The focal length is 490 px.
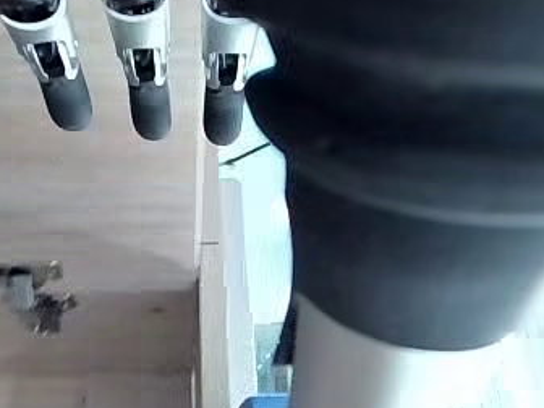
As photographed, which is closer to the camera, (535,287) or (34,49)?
(535,287)

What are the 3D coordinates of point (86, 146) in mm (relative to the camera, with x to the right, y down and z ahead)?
(-75, -23, 193)

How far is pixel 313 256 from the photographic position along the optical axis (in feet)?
0.23

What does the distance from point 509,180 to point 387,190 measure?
0.01m

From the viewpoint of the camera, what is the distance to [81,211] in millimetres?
225

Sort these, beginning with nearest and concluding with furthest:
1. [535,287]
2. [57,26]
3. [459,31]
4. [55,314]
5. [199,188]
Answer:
[459,31] < [535,287] < [57,26] < [199,188] < [55,314]

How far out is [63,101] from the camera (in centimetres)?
16.4

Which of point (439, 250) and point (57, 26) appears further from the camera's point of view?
point (57, 26)

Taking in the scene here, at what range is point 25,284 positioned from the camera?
0.26 meters

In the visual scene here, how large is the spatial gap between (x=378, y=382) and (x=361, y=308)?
0.045 ft

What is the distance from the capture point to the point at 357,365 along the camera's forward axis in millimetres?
74

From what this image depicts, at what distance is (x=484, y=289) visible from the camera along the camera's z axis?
6.4 centimetres

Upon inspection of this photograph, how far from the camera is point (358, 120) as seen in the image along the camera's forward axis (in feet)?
0.17

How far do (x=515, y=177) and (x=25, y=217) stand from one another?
0.733 ft

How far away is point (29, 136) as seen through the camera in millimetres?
185

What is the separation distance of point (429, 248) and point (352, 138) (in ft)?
0.06

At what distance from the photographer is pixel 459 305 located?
0.07 metres

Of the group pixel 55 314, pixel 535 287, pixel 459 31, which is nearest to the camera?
pixel 459 31

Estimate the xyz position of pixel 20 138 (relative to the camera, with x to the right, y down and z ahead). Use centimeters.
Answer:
(-10.0, -2.6, 18.5)

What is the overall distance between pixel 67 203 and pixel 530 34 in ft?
0.69

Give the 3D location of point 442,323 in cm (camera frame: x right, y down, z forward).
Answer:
(2.2, 1.6, 6.6)

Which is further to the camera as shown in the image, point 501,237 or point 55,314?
point 55,314
